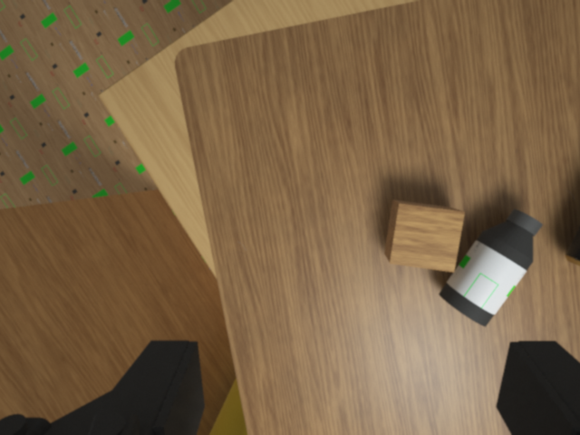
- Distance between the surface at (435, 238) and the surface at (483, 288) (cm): 7
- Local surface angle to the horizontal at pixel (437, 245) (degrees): 0
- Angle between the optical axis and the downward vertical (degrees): 9
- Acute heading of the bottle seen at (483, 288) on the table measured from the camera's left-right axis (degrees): 59
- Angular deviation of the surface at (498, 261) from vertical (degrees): 69
